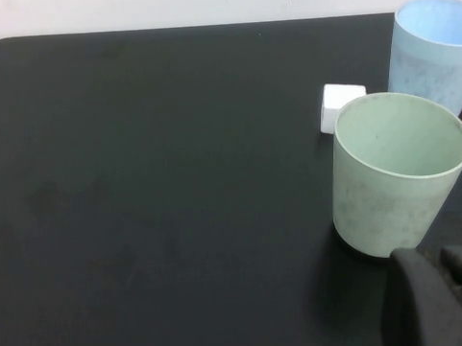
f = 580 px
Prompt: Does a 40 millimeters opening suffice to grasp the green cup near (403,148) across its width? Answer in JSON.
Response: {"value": false}

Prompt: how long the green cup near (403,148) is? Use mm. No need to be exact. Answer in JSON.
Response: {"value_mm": 105}

